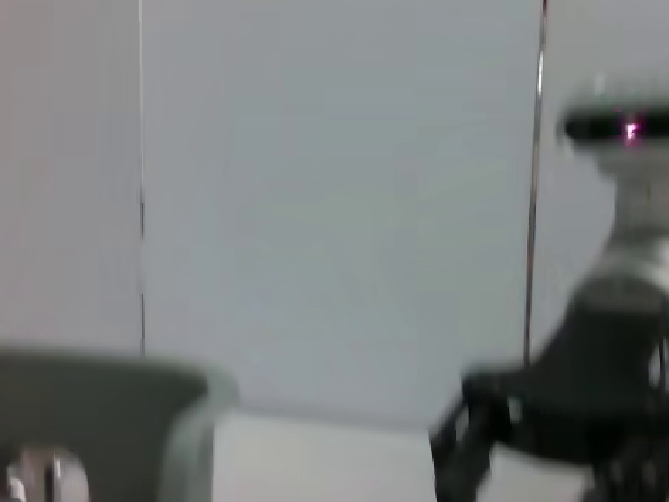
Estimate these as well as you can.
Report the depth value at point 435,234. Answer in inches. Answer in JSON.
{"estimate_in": 33}
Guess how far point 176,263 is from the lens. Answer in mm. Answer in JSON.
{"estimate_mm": 888}
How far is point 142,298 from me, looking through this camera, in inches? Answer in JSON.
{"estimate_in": 35}
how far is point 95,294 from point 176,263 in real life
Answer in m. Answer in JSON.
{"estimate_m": 0.10}
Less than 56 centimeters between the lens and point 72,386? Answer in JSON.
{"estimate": true}
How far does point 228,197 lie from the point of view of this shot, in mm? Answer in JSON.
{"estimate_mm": 868}
